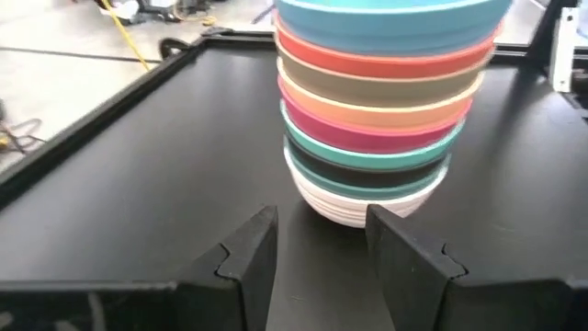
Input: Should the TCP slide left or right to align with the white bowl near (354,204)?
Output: right
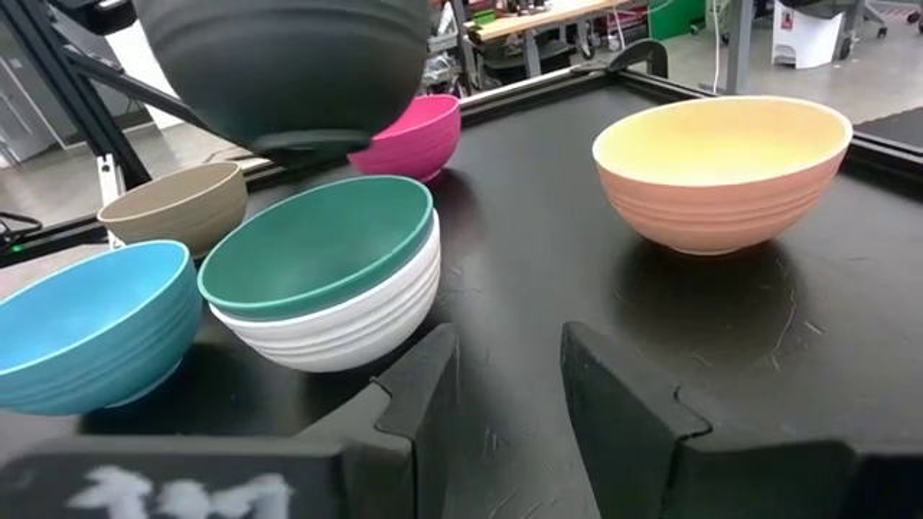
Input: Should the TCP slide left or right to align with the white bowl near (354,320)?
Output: left
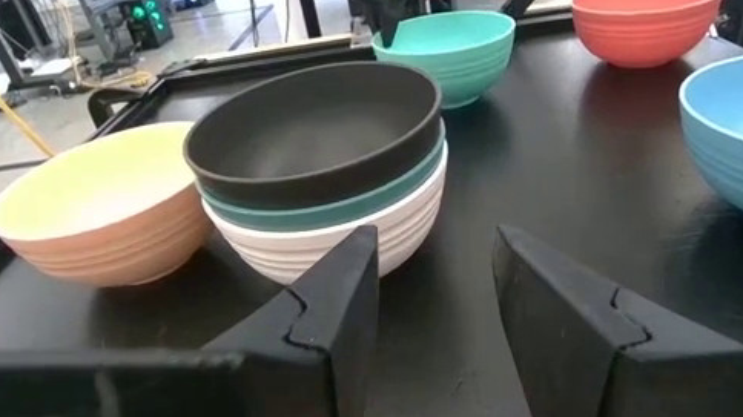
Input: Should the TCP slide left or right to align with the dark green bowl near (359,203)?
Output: left
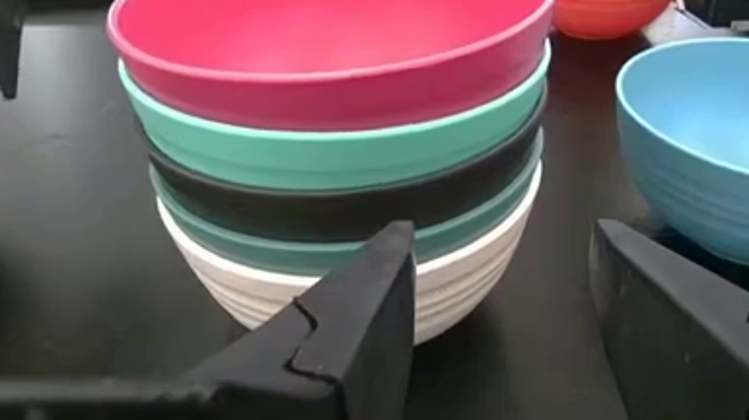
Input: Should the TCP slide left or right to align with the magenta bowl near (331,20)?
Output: left
